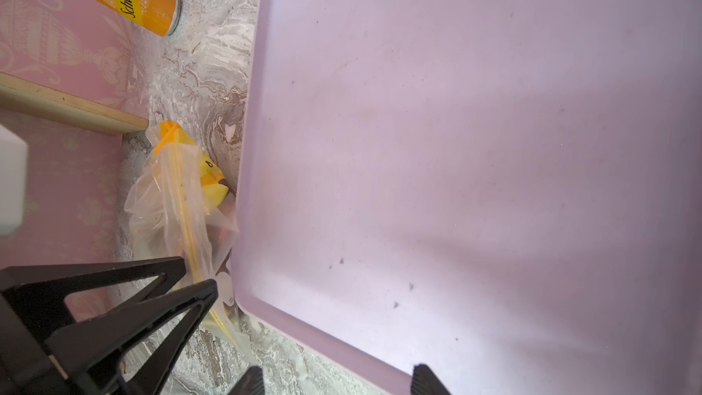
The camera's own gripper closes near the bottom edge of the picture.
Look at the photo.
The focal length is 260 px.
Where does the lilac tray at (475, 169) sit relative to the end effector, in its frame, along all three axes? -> right 2.8in, up 2.1in, forward 2.8in
